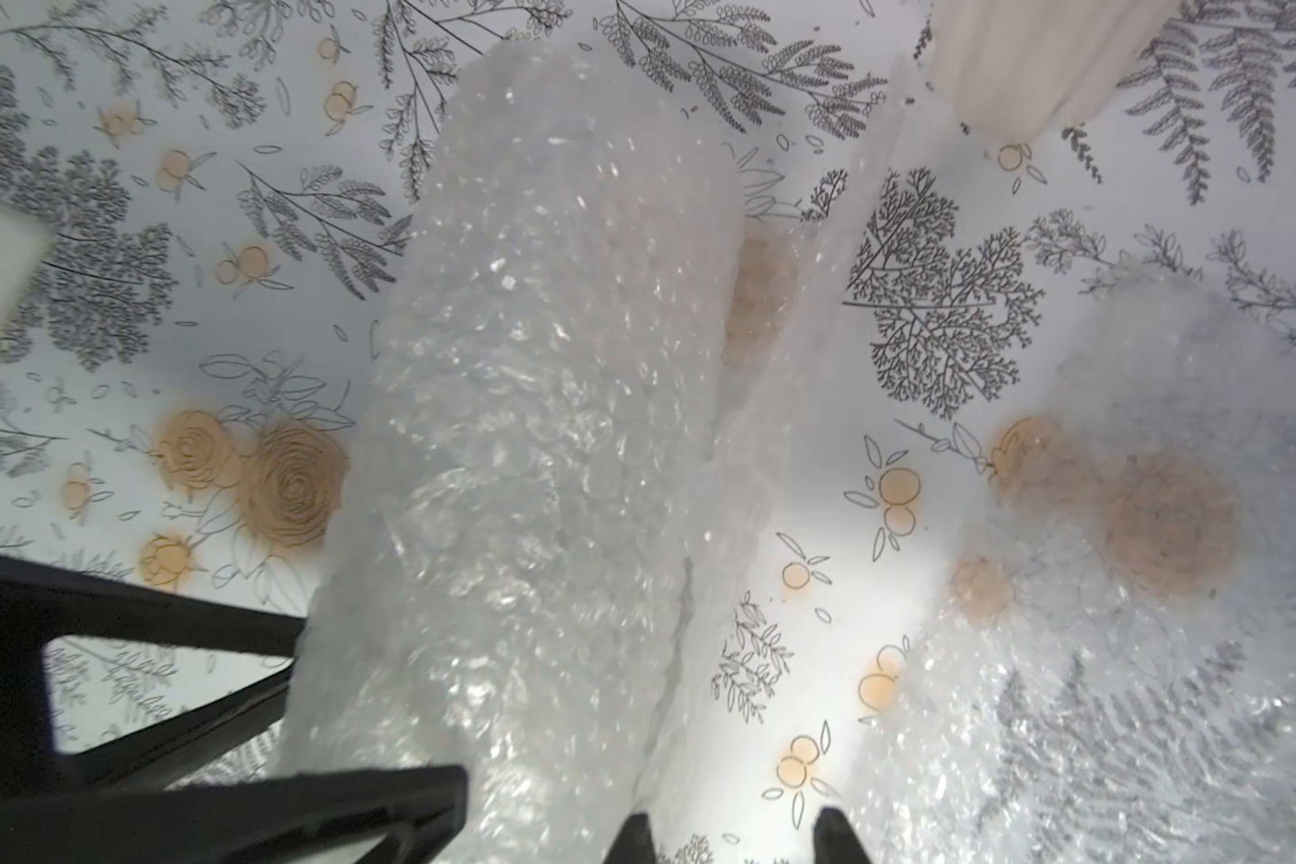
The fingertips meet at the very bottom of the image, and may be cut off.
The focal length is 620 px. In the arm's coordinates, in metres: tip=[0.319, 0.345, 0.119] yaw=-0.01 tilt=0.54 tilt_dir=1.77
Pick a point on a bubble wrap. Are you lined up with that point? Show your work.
Bubble wrap: at (537, 525)
Going straight down, the gripper lands at: (769, 683)
Error right in the image ~ -0.051 m
Error up in the image ~ 0.046 m
Image right, in the arm's axes = (cos(yaw), sin(yaw)) = (cos(-0.01), sin(-0.01)) = (1.000, -0.010)
Image up, in the arm's axes = (-sin(yaw), cos(yaw)) = (0.010, 1.000)
Move = error right * image right + error up * image up = -0.051 * (1.000, -0.010) + 0.046 * (0.010, 1.000) = (-0.051, 0.047) m
Target = tip + move = (0.319, 0.345) + (-0.051, 0.047) = (0.268, 0.392) m
Length of the move = sqrt((-0.051)**2 + 0.047**2) = 0.069 m
Lined up (within 0.02 m)? 0.069 >= 0.02, so no
